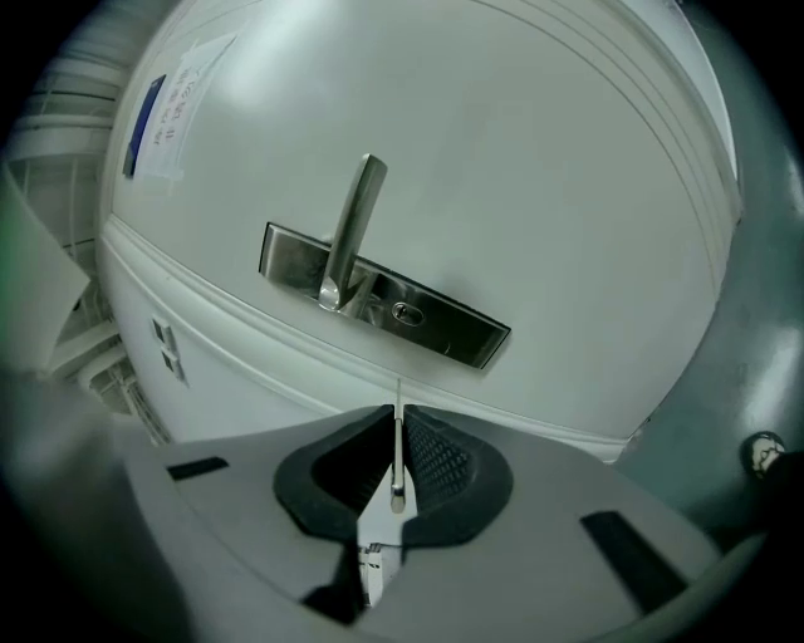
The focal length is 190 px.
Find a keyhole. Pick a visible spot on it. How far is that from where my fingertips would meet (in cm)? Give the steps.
Where the fingertips would meet: at (389, 402), depth ≈ 10.7 cm
Keyhole: at (408, 312), depth ≈ 21.7 cm
Forward = object depth - fingertip depth = 21.7 - 10.7 = 11.0 cm
Right of the fingertips ≈ 1.6 cm
Down from the fingertips ≈ -5.4 cm
Distance = √(forward² + right² + down²) = √(11.0² + 1.6² + (-5.4)²) = 12.4 cm
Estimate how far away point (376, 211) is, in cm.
18.7
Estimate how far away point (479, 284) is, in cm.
20.6
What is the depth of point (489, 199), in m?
0.174
